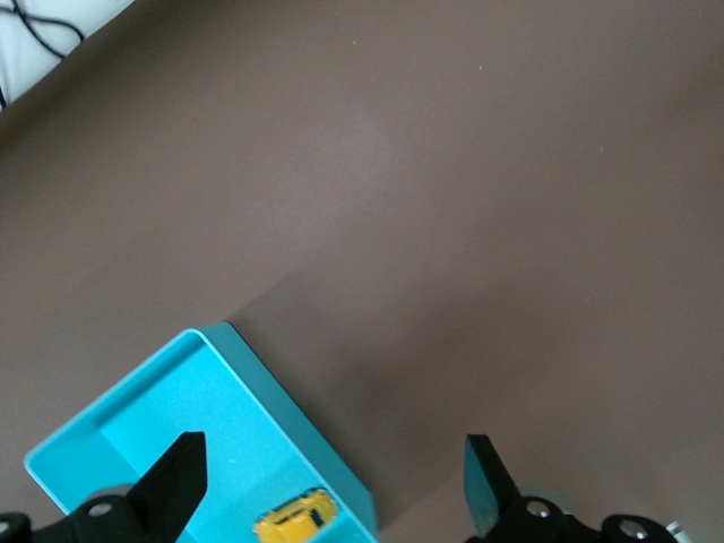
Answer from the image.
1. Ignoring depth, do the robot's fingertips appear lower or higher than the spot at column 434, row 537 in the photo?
Higher.
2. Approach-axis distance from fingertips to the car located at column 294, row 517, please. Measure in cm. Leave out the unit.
34.9
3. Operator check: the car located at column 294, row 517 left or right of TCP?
left
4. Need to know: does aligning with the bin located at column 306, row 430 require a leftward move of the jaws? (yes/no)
Yes.
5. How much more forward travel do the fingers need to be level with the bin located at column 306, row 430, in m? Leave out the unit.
0.343
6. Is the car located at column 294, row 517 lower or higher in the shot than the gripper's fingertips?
Lower.
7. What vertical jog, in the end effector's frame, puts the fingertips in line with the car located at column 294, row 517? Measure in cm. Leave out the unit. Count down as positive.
26.6
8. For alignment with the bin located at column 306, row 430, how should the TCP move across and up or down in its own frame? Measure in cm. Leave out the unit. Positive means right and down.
-6.1, 15.1
